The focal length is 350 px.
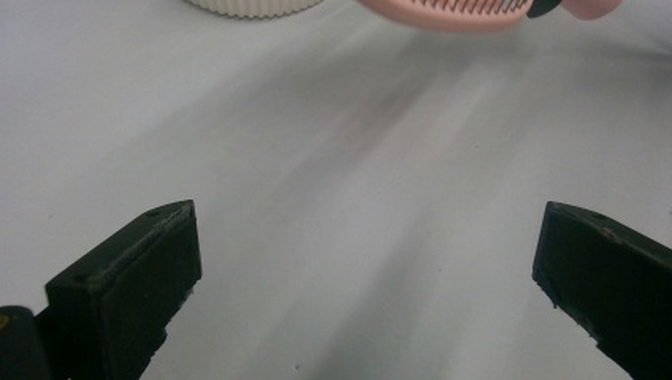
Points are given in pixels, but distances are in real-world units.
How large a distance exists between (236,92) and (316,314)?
140mm

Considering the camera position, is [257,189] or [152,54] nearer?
[257,189]

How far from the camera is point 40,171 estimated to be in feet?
0.544

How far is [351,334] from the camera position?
0.454 feet

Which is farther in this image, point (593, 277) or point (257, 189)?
point (257, 189)

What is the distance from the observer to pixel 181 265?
7.5 cm

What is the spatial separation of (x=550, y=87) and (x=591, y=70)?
0.051m

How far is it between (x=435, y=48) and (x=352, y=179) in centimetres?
14.4

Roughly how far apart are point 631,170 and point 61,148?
1.061ft

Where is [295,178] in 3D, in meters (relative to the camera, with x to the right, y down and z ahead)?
(-0.021, -0.006, 0.179)

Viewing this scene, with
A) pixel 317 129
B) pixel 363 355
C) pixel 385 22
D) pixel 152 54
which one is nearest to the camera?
pixel 363 355

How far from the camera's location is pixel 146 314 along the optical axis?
63mm

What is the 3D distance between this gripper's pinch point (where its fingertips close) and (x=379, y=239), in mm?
54

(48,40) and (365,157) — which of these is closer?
(365,157)

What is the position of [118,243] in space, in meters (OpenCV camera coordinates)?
(-0.040, 0.010, 0.063)

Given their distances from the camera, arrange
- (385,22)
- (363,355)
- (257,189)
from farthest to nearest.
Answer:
(385,22) > (257,189) > (363,355)

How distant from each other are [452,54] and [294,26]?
0.395ft

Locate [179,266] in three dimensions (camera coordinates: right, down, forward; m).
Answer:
(-0.034, 0.017, 0.074)

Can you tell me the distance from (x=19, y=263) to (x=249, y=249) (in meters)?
0.093

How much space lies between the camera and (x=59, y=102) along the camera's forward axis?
0.628 feet

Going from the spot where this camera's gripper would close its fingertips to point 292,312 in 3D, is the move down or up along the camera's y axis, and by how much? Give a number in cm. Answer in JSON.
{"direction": "down", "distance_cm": 4.3}

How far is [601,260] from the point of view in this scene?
68 millimetres

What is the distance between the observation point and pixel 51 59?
21.0cm

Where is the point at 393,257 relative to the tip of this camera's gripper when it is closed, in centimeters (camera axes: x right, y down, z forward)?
(1.7, 2.4, 4.6)

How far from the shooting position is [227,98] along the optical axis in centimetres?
20.6

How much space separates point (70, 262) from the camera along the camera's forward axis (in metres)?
0.143

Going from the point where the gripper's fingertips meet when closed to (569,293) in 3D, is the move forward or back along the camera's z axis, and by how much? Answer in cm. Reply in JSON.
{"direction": "back", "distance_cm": 3.9}
